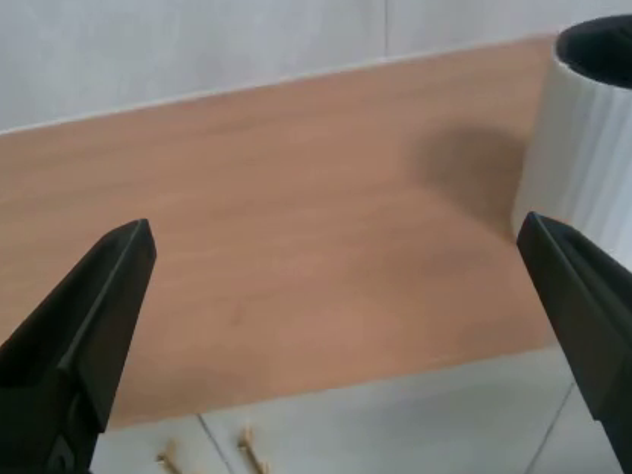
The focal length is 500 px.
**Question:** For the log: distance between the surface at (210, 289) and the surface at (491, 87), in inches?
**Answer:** 20.4 in or so.

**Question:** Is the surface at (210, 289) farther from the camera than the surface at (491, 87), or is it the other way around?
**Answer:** The surface at (491, 87) is farther.

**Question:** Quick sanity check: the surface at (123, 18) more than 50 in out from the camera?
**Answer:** no

